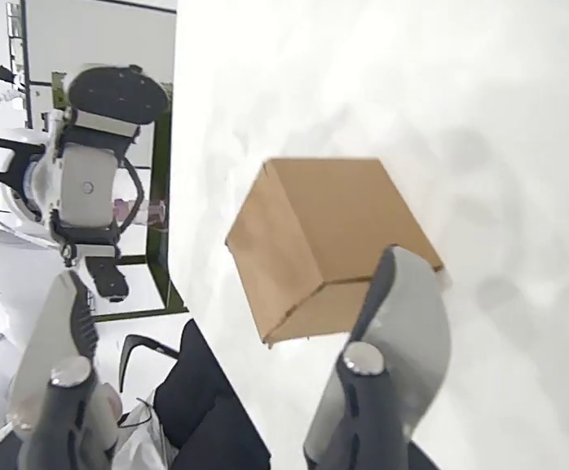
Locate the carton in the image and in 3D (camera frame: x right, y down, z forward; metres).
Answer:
(326,237), at (0.020, 0.001, 0.204)

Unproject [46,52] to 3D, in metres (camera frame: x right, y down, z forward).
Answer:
(-0.958, -0.744, 1.472)

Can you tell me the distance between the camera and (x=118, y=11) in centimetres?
152.7

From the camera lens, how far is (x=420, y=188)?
23.8cm

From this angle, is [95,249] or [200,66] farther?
[200,66]

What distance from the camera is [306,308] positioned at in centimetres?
20.7

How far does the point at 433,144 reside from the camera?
0.752 feet

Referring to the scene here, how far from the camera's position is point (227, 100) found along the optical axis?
1.461ft

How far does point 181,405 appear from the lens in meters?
0.822

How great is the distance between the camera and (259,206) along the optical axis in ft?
0.762

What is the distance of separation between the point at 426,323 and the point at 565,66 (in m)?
0.145

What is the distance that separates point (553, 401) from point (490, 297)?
0.054m

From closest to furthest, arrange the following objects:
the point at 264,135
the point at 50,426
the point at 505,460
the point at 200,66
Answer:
1. the point at 50,426
2. the point at 505,460
3. the point at 264,135
4. the point at 200,66

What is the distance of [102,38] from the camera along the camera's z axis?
1.538 meters

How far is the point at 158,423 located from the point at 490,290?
90.3cm

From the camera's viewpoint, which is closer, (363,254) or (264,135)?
(363,254)

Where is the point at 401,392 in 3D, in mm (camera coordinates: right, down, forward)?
(25, 35, 86)

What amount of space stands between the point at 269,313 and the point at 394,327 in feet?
0.464
